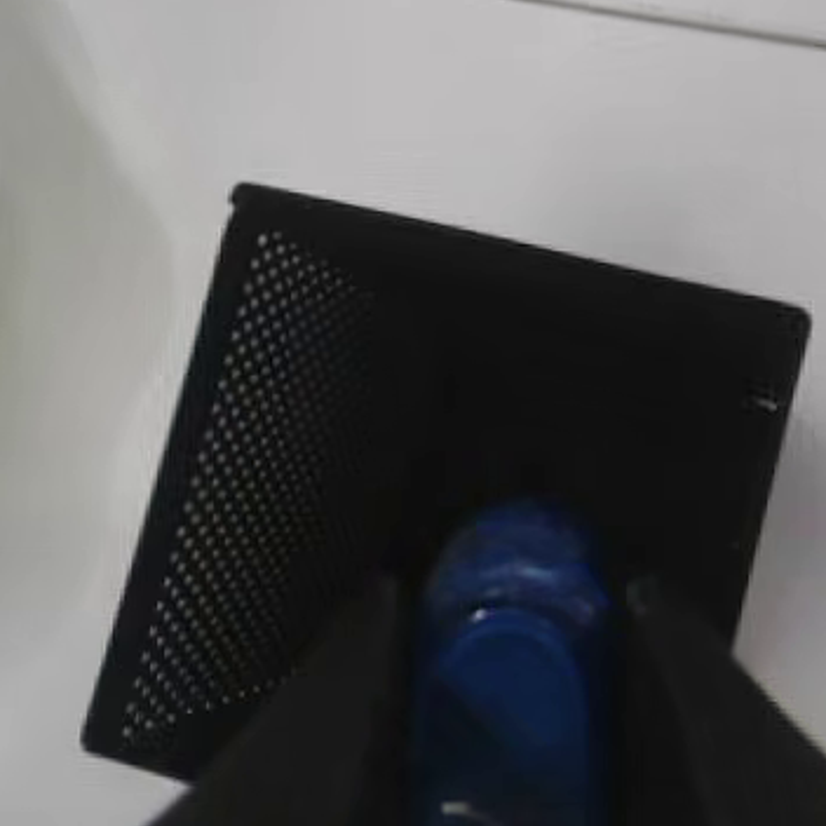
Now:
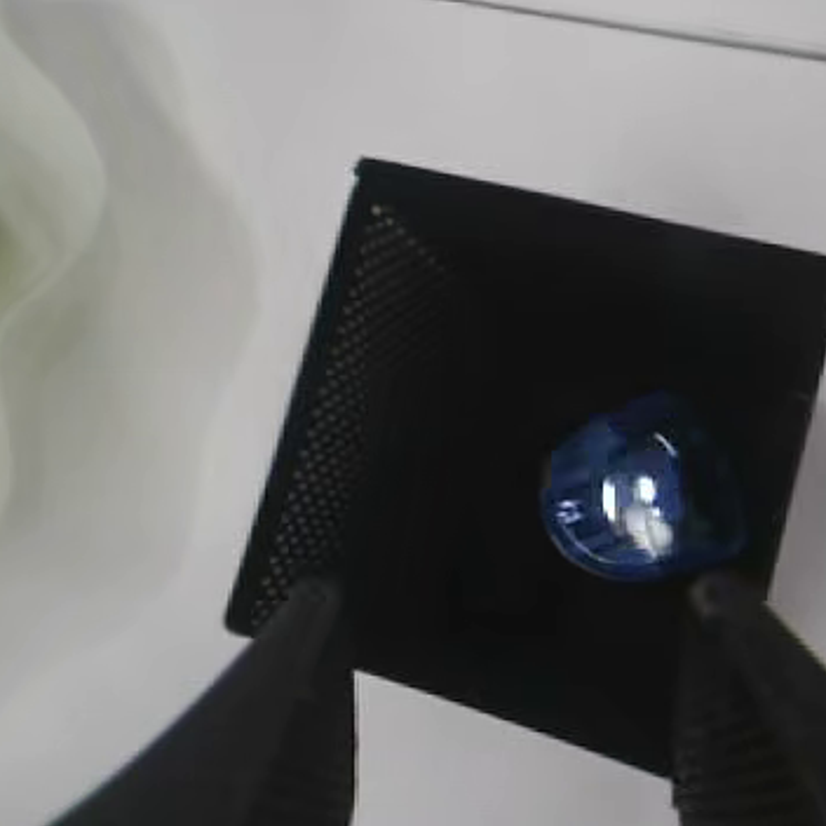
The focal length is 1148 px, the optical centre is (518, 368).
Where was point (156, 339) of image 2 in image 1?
[61, 349]
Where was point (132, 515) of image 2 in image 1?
[33, 542]
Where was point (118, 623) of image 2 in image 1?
[16, 660]
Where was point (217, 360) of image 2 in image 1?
[128, 374]
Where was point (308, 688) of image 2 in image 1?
on the gripper
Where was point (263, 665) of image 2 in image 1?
on the gripper
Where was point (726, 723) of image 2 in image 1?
on the gripper
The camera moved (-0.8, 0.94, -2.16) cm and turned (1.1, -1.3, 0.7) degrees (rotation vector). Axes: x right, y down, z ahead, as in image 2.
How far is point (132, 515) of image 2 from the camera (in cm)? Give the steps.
Same point in image 1: (33, 542)
Lens distortion: small
Without the rotation = (33, 542) rotated by (-1.1, 1.3, -0.7) degrees = (64, 569)
Disparity in x = 64 − 132 = -68 px
Pixels from centre = 64 − 518 = -454 px
Depth = (focal length × move right − pixels from centre × move ahead) / disparity = (1148 × (-0.8) − (-454) × (-2.16)) / (-68) = (-918.4 − 980.64) / (-68) = -1899.04 / (-68) = 27.9 cm
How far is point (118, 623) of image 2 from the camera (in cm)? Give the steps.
Same point in image 1: (16, 660)
Lens distortion: small
Without the rotation = (16, 660) rotated by (-1.1, 1.3, -0.7) degrees = (48, 687)
Disparity in x = 48 − 118 = -70 px
Pixels from centre = 48 − 518 = -470 px
Depth = (focal length × move right − pixels from centre × move ahead) / disparity = (1148 × (-0.8) − (-470) × (-2.16)) / (-70) = (-918.4 − 1015.2) / (-70) = -1933.6 / (-70) = 27.6 cm
